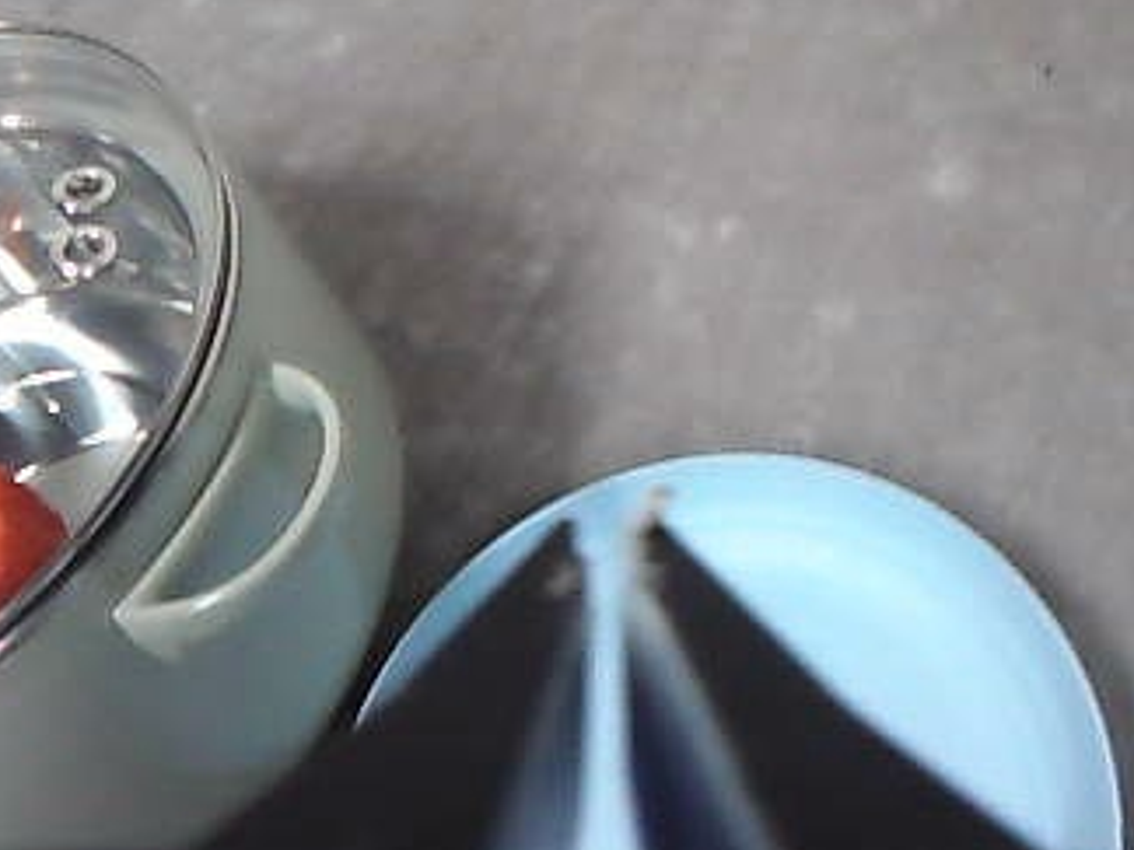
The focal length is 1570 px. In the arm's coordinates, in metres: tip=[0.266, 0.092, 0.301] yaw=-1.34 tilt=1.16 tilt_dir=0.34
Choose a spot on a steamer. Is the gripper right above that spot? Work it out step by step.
Steamer: pixel (281, 571)
Going straight down, the gripper lands: below the image
Gap right in the image ≈ -0.113 m
Gap up in the image ≈ 0.121 m
Image right, in the arm's axes = (cos(yaw), sin(yaw)) = (cos(-1.34), sin(-1.34)) = (0.229, -0.973)
Image up, in the arm's axes = (-sin(yaw), cos(yaw)) = (0.973, 0.229)
Move = gap right * image right + gap up * image up = -0.113 * (0.229, -0.973) + 0.121 * (0.973, 0.229) = (0.092, 0.138) m
Goal = tip + move = (0.266, 0.092) + (0.092, 0.138) = (0.358, 0.230) m
Length of the move = sqrt(0.092^2 + 0.138^2) = 0.166 m
Lined up (within 0.02 m)? 0.166 >= 0.02, so no
